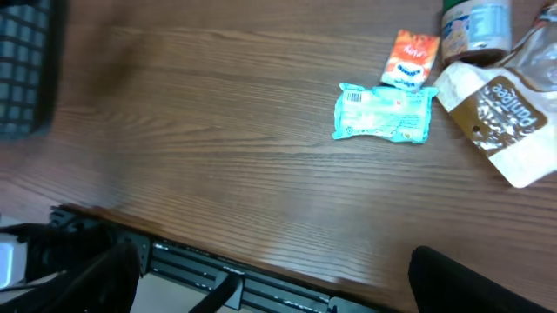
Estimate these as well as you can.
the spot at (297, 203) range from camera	16.7in.
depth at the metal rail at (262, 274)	16.8in.
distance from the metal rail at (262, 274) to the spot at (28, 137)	23.3in.
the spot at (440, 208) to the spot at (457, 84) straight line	6.2in.
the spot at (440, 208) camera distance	14.5in.
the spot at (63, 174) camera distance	22.6in.
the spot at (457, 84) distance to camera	12.9in.
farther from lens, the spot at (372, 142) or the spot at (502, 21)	The spot at (372, 142).
